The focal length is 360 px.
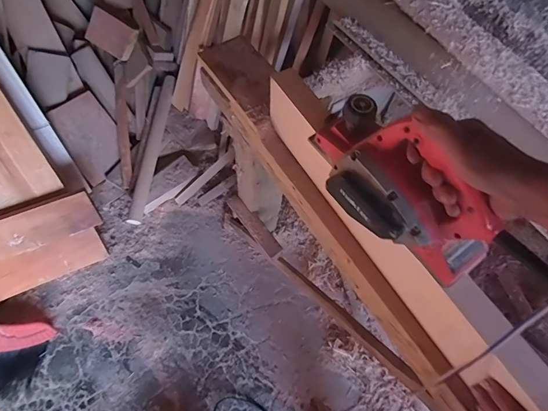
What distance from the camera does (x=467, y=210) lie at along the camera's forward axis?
1.217 ft

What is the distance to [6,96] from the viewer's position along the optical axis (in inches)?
41.58

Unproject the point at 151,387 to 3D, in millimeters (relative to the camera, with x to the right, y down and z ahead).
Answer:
(-360, 538, 1086)

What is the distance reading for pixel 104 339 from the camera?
1149 mm

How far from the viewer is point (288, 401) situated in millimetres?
1086

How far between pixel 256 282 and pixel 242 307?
0.094 metres

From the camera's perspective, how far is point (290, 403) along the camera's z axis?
1.085m

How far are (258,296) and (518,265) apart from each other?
2.623ft

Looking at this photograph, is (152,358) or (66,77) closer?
(152,358)

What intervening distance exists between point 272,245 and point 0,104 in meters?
0.858

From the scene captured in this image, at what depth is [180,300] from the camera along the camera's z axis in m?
1.207

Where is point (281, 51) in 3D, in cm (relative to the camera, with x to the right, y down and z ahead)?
(2.5, -48.9, 114.6)

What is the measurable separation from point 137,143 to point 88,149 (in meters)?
0.171

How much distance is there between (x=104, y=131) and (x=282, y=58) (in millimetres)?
723

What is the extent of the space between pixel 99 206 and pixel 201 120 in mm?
494

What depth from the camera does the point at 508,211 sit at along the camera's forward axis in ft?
1.147

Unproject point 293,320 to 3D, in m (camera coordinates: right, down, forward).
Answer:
(0.064, 0.380, 1.196)

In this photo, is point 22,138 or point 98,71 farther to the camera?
point 98,71

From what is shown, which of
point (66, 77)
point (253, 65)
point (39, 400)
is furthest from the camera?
point (66, 77)

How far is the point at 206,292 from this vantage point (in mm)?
1225

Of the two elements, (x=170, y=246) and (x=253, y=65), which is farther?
(x=170, y=246)

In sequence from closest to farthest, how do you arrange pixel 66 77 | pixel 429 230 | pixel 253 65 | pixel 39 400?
1. pixel 429 230
2. pixel 253 65
3. pixel 39 400
4. pixel 66 77

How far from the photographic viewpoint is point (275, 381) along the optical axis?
3.640 feet
